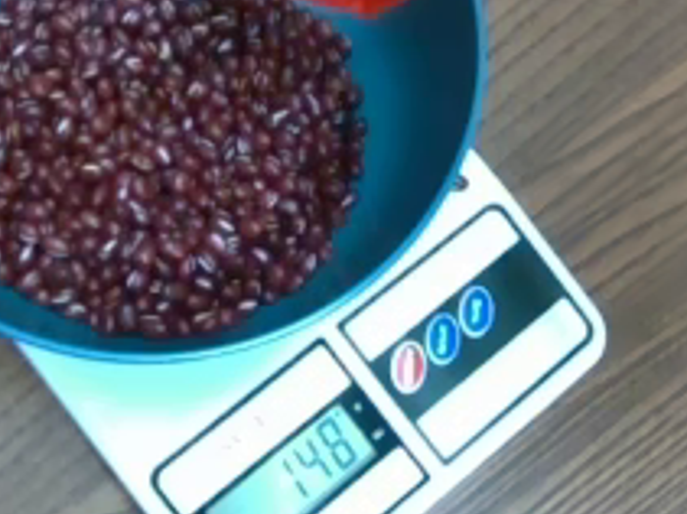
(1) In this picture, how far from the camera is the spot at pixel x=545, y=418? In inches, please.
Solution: 13.9
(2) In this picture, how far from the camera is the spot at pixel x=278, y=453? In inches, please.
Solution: 12.6
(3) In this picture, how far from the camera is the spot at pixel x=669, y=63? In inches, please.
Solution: 15.4
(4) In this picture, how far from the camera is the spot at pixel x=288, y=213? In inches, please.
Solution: 11.8
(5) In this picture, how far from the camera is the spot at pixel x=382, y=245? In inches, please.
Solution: 10.8
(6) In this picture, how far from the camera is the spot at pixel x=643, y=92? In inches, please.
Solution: 15.3
